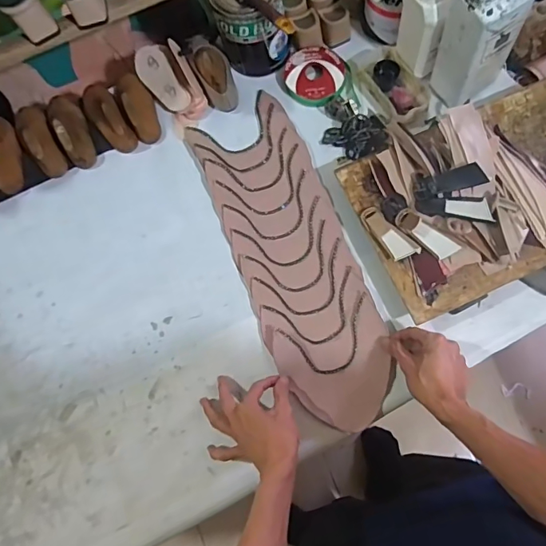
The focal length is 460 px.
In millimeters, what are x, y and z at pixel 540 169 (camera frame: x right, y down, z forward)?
(385, -148, 622)

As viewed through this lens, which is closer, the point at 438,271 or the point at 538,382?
the point at 438,271

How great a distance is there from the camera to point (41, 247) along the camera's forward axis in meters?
0.778

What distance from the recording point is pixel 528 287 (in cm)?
64.2

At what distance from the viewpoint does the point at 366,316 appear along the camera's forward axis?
2.157 feet

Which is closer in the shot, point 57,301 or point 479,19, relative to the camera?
point 479,19

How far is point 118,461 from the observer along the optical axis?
0.674 m

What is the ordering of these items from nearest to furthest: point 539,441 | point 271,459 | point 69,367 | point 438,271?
point 271,459, point 438,271, point 69,367, point 539,441

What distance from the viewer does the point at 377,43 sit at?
2.547 ft

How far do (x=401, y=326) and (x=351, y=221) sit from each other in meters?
0.179

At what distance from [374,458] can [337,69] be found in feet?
3.508

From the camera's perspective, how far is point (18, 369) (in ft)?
2.434

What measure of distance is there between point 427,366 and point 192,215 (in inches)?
16.64

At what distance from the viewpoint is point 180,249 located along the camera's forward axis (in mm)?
736

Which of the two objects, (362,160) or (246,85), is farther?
(246,85)

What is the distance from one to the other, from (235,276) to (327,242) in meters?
0.150

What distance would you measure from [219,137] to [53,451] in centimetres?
53.1

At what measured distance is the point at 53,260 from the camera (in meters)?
0.766

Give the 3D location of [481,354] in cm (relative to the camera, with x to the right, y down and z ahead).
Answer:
(30.3, 11.7, 63.1)

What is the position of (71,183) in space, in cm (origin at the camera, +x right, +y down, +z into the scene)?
(-32.3, -14.5, 80.9)

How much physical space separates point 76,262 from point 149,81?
319mm

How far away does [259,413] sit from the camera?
1.875 feet

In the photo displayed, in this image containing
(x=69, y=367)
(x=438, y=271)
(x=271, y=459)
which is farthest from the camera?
(x=69, y=367)
